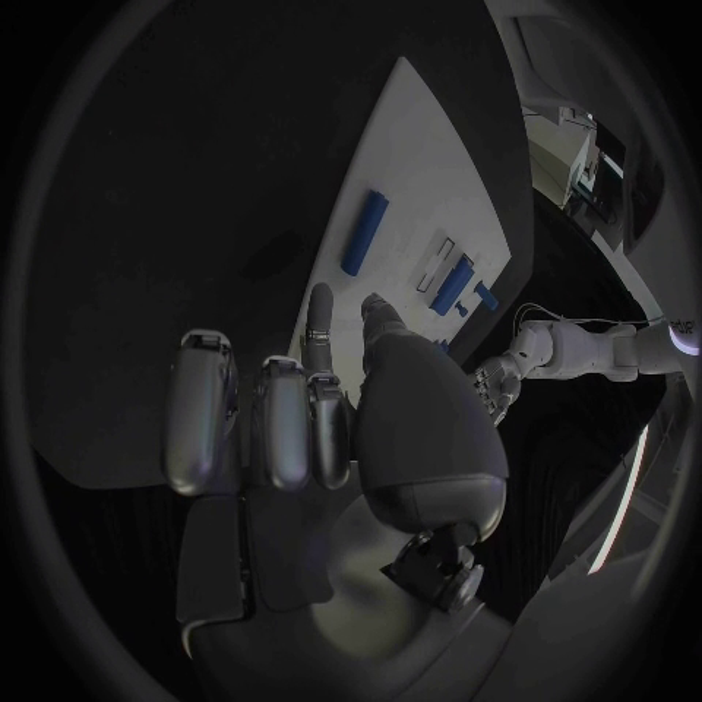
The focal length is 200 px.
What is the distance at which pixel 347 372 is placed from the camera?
0.800 feet

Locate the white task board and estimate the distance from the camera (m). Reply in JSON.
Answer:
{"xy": [424, 163], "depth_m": 0.120}

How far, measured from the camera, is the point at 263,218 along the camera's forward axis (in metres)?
0.105

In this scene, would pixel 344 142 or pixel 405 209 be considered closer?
pixel 344 142

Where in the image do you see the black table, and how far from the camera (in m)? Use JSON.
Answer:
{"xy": [190, 220], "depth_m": 0.082}

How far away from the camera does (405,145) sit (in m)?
0.106

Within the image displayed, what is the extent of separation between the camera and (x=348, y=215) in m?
0.125

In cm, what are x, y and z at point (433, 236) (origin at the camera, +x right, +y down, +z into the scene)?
(8.9, -9.3, 17.6)

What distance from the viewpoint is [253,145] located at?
76 mm

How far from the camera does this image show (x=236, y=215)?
9.5cm

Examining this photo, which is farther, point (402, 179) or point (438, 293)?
point (438, 293)

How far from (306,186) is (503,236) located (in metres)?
0.328

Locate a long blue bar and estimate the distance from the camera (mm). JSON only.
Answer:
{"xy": [363, 233], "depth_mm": 125}

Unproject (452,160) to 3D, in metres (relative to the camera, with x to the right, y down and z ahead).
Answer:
(0.093, -0.133, 0.127)

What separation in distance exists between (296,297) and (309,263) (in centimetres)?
2.6

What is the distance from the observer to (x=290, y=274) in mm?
139

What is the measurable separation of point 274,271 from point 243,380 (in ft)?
0.337

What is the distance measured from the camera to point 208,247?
0.097 metres

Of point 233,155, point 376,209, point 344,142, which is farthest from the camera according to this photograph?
point 376,209

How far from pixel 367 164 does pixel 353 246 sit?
0.047m
